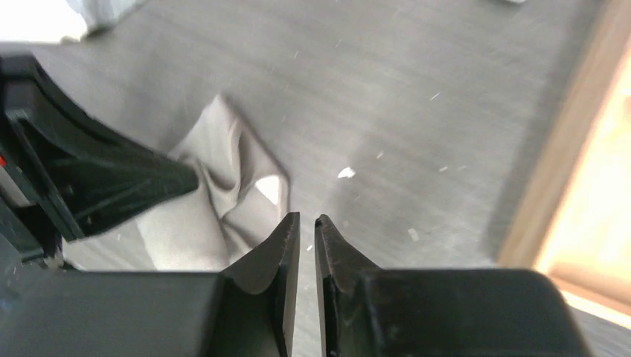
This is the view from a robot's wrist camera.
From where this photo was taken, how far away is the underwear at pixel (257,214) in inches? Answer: 9.9
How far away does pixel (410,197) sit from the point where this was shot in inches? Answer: 8.9
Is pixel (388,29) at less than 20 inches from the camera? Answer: yep
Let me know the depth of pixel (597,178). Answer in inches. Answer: 7.9
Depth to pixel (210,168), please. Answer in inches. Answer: 10.0
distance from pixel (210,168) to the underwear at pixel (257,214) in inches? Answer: 2.0
